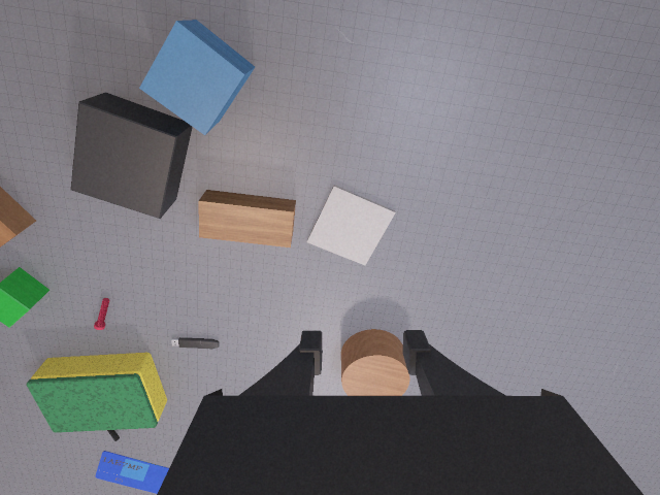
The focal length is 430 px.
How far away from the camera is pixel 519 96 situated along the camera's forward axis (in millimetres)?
305

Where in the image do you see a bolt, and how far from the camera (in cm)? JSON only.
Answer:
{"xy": [102, 315], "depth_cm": 39.1}

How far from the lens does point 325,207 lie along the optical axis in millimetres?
343

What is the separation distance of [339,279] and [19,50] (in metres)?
0.286

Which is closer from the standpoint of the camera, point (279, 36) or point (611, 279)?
point (279, 36)

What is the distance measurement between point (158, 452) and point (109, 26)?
1.427 feet

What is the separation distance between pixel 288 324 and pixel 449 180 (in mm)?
193

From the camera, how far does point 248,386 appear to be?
44.2 cm

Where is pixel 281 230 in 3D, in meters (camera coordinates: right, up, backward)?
(-0.038, 0.013, -0.331)

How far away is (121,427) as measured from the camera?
0.421 m

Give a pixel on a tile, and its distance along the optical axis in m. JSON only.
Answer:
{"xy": [350, 225], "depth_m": 0.350}

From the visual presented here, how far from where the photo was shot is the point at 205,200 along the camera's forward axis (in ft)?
1.056

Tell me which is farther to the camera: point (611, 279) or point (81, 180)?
point (611, 279)

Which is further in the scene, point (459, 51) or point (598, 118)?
point (598, 118)

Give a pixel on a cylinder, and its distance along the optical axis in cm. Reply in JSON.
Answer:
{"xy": [373, 364], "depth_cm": 38.0}

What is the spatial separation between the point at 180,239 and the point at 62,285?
0.400ft

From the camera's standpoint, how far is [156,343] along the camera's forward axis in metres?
0.416

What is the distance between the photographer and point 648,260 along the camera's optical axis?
14.51 inches

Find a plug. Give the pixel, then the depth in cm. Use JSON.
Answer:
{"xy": [195, 342], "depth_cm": 40.8}

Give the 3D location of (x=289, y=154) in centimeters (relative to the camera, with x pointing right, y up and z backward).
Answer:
(-3.1, 7.0, -32.6)

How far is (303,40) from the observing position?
0.289 meters

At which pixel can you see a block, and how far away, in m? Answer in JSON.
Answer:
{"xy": [246, 218], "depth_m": 0.326}

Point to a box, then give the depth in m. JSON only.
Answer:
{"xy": [129, 154], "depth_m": 0.288}
